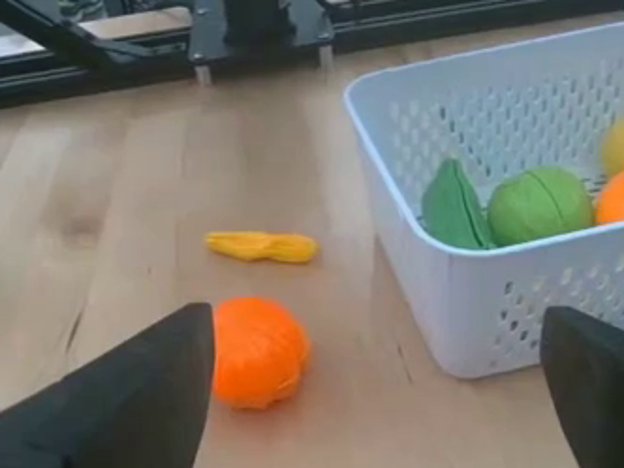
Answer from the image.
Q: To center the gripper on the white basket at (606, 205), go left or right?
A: Right.
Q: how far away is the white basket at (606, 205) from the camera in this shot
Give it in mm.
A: Roughly 294mm.
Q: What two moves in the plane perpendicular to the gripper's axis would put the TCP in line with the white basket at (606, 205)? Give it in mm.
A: 126mm to the right and 32mm down.
